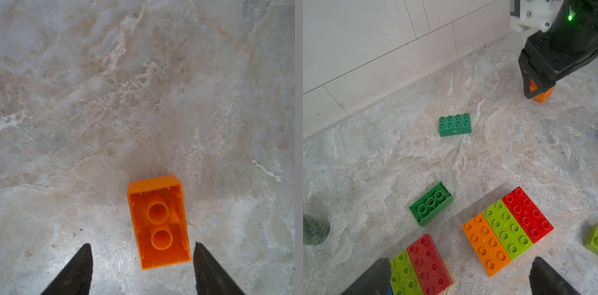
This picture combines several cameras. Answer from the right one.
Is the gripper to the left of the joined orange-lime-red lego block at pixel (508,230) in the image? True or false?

true

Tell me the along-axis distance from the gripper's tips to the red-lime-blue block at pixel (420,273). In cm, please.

6.7 centimeters

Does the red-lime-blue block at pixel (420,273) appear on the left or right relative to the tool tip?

left

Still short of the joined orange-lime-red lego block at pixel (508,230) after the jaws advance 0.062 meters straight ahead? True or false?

true

